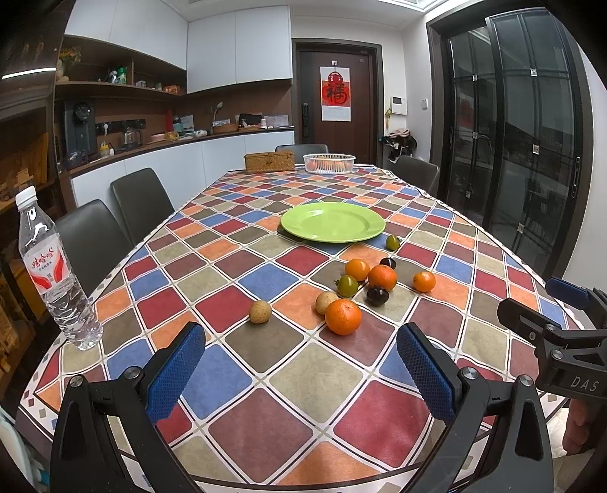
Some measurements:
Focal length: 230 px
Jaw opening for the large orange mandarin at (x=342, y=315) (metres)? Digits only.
0.038
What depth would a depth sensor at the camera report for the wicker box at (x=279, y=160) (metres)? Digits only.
1.098
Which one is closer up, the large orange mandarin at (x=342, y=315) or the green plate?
large orange mandarin
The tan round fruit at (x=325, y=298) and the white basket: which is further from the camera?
white basket
